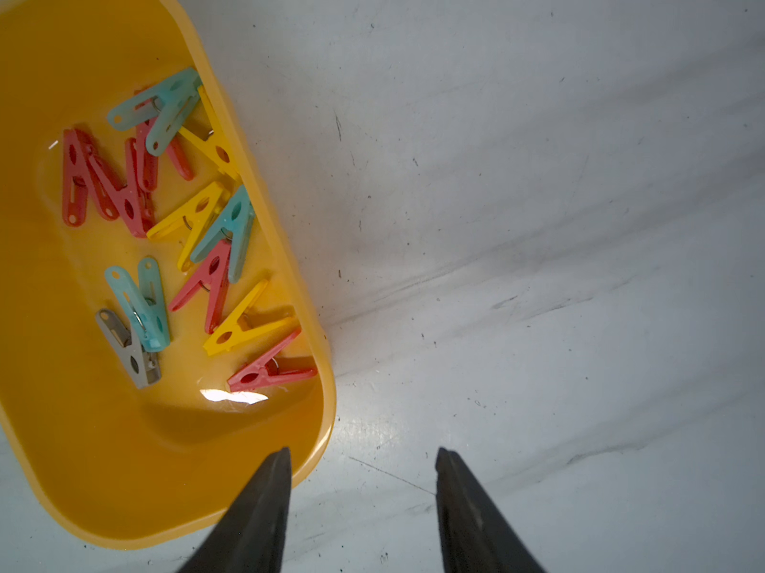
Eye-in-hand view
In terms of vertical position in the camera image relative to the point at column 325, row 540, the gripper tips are further up.
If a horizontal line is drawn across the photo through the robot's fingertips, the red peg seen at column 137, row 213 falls above it.
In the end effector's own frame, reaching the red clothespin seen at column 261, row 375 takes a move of 6.7 centimetres left, 5.0 centimetres down and 9.6 centimetres forward.
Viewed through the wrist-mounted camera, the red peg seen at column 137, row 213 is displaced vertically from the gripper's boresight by 3.7 centimetres up.
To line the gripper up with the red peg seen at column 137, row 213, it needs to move 14.3 centimetres left.
